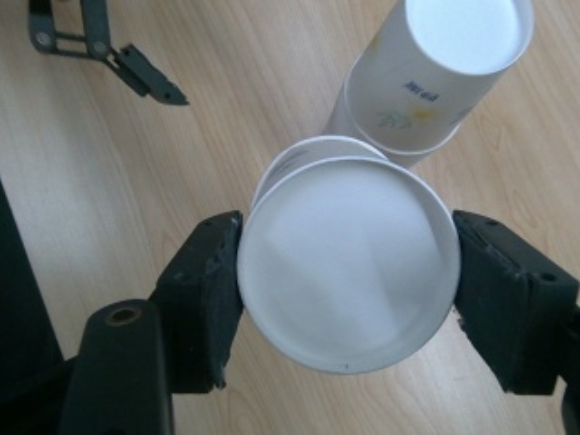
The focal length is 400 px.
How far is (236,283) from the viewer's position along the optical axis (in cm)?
9.1

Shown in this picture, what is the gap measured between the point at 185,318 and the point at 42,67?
0.345 meters

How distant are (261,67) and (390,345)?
29.2 centimetres

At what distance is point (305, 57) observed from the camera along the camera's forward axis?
0.334 meters

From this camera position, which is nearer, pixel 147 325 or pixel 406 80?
pixel 147 325

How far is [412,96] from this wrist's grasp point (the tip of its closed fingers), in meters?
0.095

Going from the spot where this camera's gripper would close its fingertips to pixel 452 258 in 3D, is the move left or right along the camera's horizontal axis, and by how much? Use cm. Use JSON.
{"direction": "right", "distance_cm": 2.1}

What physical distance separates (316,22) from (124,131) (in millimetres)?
185

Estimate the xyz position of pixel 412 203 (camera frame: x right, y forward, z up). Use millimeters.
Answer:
(27, 86, 3)

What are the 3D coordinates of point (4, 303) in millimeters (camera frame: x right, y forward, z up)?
(-247, 354, -75)

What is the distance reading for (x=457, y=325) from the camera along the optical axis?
1.019 feet

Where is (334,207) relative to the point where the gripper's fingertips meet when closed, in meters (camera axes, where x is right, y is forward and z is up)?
(-0.005, -0.025, 0.009)

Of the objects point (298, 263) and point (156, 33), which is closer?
point (298, 263)

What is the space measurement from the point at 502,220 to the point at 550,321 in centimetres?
28.8

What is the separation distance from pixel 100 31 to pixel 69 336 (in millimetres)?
224

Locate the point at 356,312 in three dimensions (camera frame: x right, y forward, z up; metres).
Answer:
(0.015, 0.090, -0.022)

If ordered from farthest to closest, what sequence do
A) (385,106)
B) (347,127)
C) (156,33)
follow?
(156,33)
(347,127)
(385,106)

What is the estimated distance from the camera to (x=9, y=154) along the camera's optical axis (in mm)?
320

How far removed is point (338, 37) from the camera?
0.337 m

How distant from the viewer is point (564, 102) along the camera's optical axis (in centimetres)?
33.5

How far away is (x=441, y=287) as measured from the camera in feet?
0.289

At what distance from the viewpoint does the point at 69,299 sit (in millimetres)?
307

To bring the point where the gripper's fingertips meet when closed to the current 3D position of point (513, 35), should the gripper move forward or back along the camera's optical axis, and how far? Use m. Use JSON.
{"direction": "forward", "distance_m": 0.040}

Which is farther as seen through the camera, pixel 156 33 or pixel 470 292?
pixel 156 33

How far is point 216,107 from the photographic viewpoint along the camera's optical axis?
327 mm

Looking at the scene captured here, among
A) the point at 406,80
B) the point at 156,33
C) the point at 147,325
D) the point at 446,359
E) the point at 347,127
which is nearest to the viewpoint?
the point at 147,325

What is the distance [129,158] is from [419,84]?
0.240 metres
